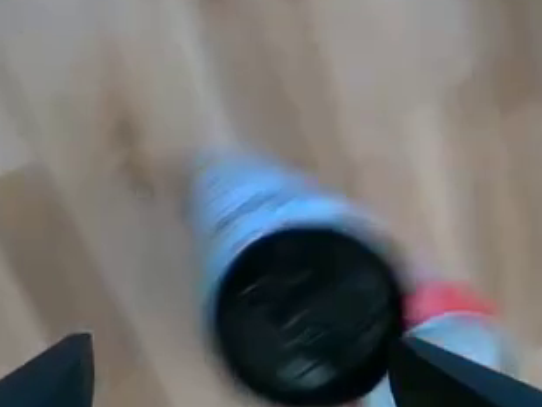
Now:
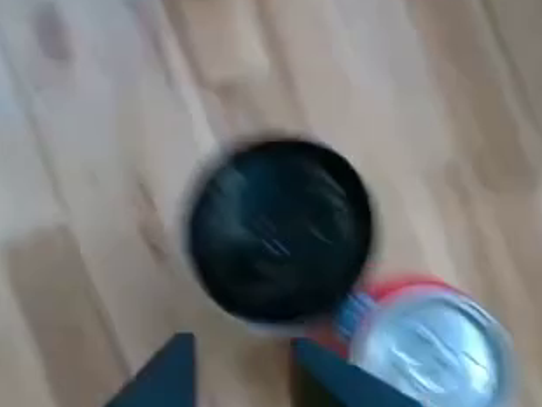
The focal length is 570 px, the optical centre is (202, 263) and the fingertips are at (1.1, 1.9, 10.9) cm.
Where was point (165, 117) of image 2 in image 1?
[145, 31]
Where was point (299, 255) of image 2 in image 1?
[331, 339]
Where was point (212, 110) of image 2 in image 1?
[199, 21]
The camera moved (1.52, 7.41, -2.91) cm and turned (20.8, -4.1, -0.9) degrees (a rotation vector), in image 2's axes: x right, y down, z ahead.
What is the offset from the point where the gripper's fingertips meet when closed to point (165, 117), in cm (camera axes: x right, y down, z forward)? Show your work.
In image 1: (145, 31)
Lens distortion: small
Corrected for the turn = (145, 31) rotated by (-20.8, 4.1, 0.9) degrees = (191, 250)
Disparity in y = 250 - 117 = 133 px
Pixels from centre = 250 - 263 = -13 px
Depth = (focal length * move down - pixels from centre * move ahead) / disparity = (570 * 7.41 - (-13) * (-2.91)) / 133 = (4223.7 - 37.83) / 133 = 4185.87 / 133 = 31.5 cm
Right of the camera = (x - centre x) * depth / focal length = (165 - 202) * 31.5 / 570 = -2.0 cm
Down from the camera = (y - centre y) * depth / focal length = (117 - 263) * 31.5 / 570 = -8.1 cm
Offset = (right, down, depth) - fingertips = (-2.0, -8.1, 31.5) - (1.1, 1.9, 10.9) = (-3.1, -10.0, 20.6) cm
Between the fingers? no
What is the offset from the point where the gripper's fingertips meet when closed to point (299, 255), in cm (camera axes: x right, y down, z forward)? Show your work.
In image 1: (331, 339)
Lens distortion: small
Corrected for the turn = (331, 339) rotated by (-20.8, 4.1, 0.9) degrees = (392, 578)
Disparity in y = 578 - 255 = 323 px
Pixels from centre = 578 - 263 = 315 px
Depth = (focal length * move down - pixels from centre * move ahead) / disparity = (570 * 7.41 - 315 * (-2.91)) / 323 = (4223.7 - (-916.65)) / 323 = 5140.35 / 323 = 15.9 cm
Right of the camera = (x - centre x) * depth / focal length = (299 - 202) * 15.9 / 570 = 2.7 cm
Down from the camera = (y - centre y) * depth / focal length = (255 - 263) * 15.9 / 570 = -0.2 cm
Offset = (right, down, depth) - fingertips = (2.7, -0.2, 15.9) - (1.1, 1.9, 10.9) = (1.6, -2.1, 5.0) cm
Between the fingers? no
